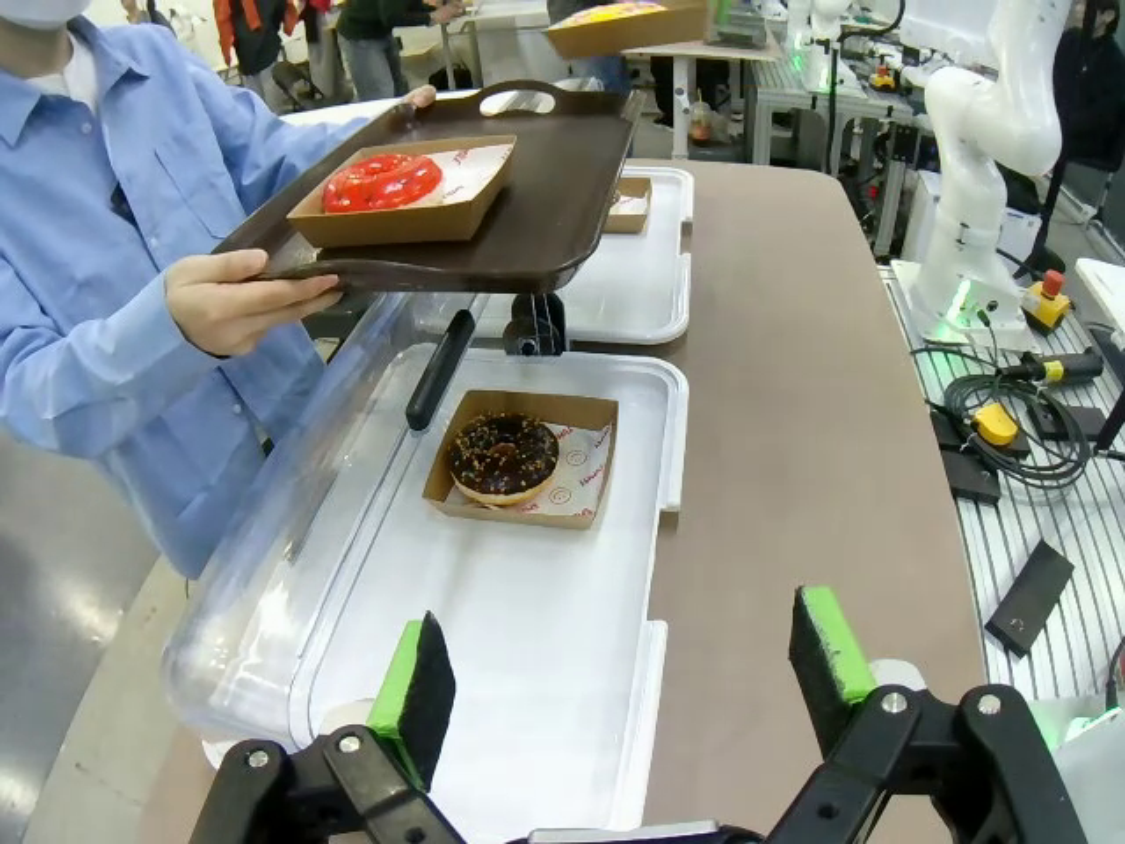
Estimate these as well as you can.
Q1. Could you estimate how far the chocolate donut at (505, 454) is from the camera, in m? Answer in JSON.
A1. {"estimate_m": 0.543}

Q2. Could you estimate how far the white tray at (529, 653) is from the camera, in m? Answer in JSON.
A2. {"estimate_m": 0.425}

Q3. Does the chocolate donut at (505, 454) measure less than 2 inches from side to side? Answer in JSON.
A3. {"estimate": false}

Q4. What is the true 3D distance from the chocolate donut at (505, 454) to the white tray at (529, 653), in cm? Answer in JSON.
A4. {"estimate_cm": 18.1}

